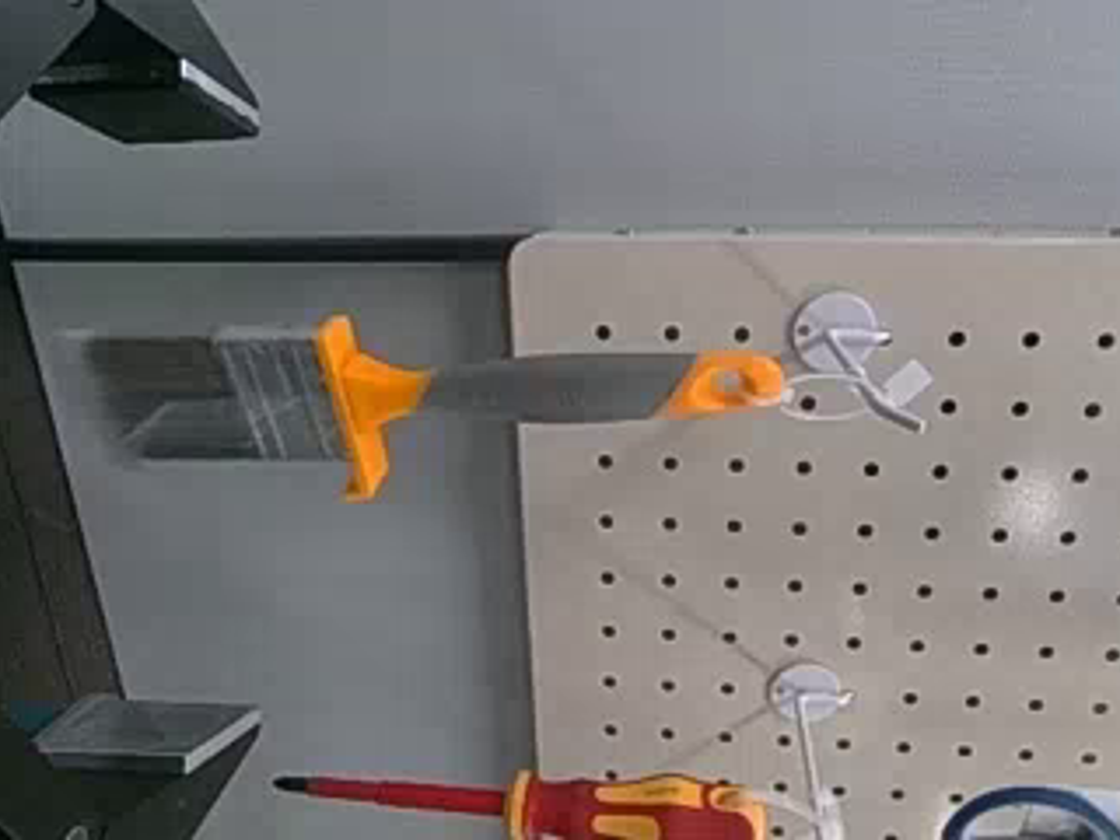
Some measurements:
Q1. To pick up the handle seen at (x=593, y=386), how wide is it across? Report lengths in cm.
A1. 2.0 cm

Q2. How far does the camera sit from the brush seen at (x=246, y=393)? Report lengths in cm.
A2. 23.7 cm

Q3. What is the longest measurement of the handle seen at (x=593, y=386)? Report lengths in cm.
A3. 10.8 cm

Q4. How far is the handle seen at (x=593, y=386) from me, looking through this camera? Report lengths in cm.
A4. 22.7 cm

